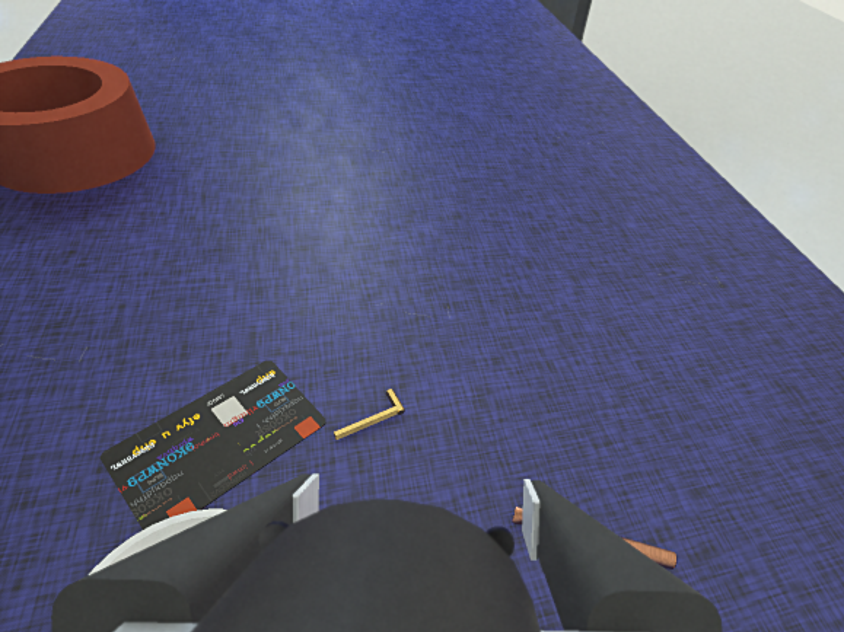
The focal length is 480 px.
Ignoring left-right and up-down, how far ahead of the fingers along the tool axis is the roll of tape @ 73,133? About 185mm
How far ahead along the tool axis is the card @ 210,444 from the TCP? About 82mm
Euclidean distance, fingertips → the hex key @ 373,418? About 100mm
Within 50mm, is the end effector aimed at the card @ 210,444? No
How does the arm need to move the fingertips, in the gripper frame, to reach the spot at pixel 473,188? Right: 23mm / up: 163mm / forward: 253mm
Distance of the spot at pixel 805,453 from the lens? About 257mm
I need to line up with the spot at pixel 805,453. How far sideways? Right: 195mm
